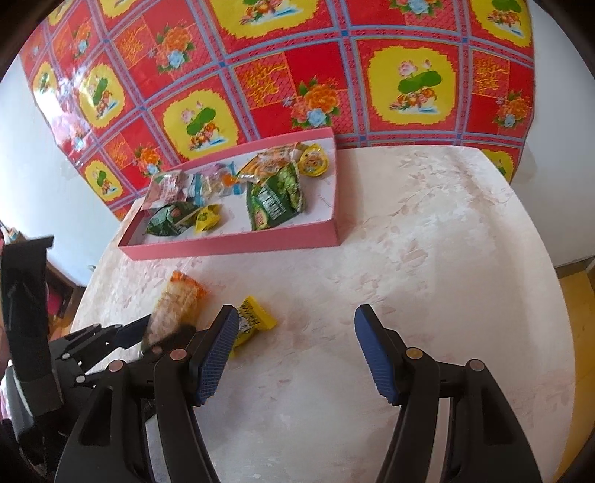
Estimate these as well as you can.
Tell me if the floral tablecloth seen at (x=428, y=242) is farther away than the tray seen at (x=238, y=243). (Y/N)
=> N
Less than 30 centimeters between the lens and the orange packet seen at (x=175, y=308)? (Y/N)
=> Y
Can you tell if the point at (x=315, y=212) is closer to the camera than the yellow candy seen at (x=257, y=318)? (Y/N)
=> N
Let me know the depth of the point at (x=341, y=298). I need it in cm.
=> 16.3
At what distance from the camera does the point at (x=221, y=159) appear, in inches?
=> 12.6
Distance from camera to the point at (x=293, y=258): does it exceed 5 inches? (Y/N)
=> Y
